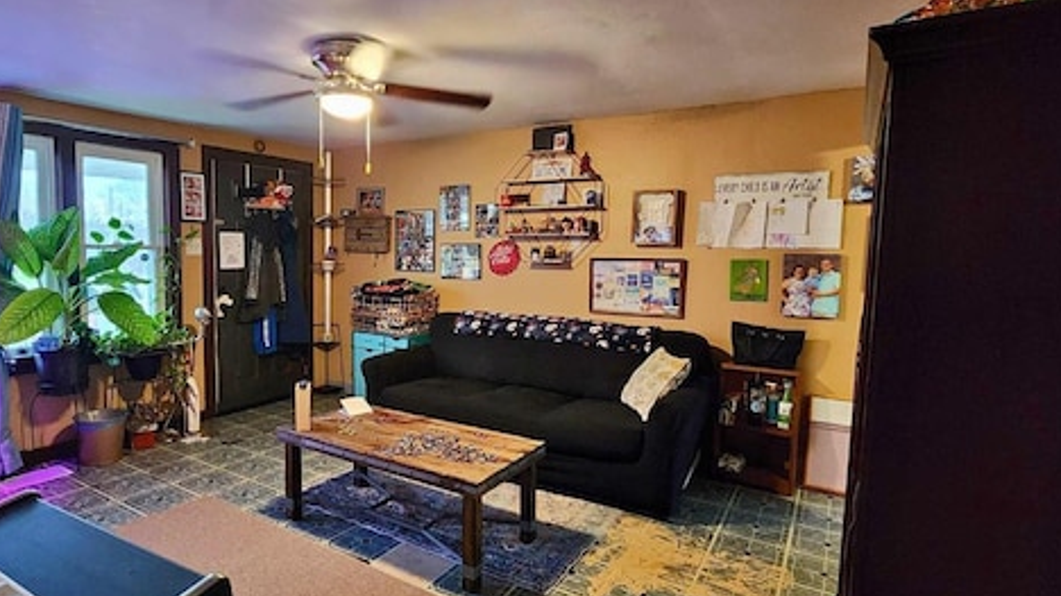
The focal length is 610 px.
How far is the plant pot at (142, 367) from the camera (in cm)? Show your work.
Endpoints: (122, 363), (162, 363)
Actual span: about 25.5 cm
Span in the image = 162 - 122 = 40 px
Distance from the camera = focal length * actual span / span in the image = 610 * 25.5 / 40 = 388.9 cm
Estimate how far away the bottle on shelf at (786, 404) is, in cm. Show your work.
Endpoints: (787, 379), (783, 430)
Actual span: about 28.3 cm
Span in the image = sqrt((787 - 783)^2 + (430 - 379)^2) = 51 px
Distance from the camera = focal length * actual span / span in the image = 610 * 28.3 / 51 = 338.5 cm
